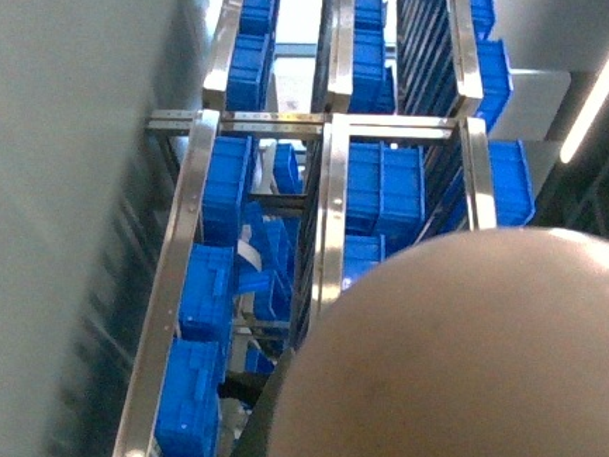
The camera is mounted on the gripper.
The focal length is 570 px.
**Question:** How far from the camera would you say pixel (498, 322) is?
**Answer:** 7.5 cm

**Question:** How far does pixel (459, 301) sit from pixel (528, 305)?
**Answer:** 0.9 cm

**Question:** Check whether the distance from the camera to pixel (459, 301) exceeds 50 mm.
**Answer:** yes

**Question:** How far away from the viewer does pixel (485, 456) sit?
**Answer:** 6.7 cm

